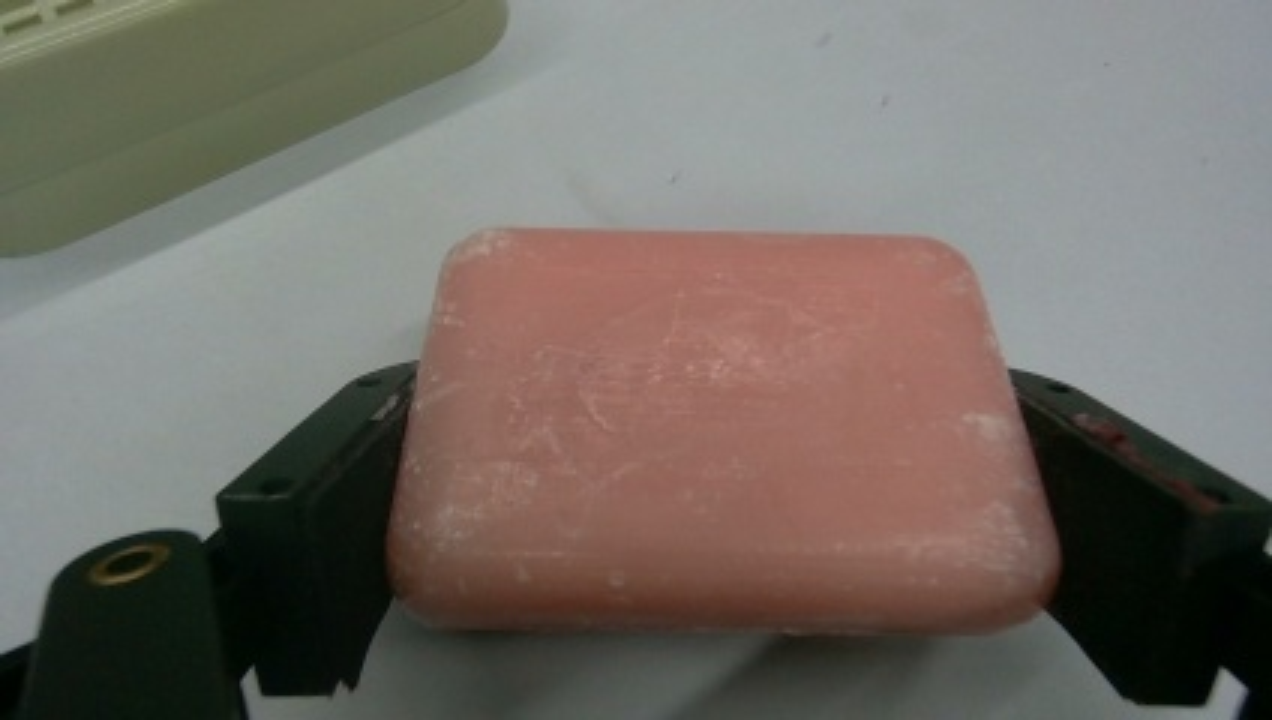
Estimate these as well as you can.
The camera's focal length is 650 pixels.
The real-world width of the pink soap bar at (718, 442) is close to 46mm.
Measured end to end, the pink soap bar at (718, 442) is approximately 67mm.
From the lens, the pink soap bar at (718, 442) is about 68mm away.
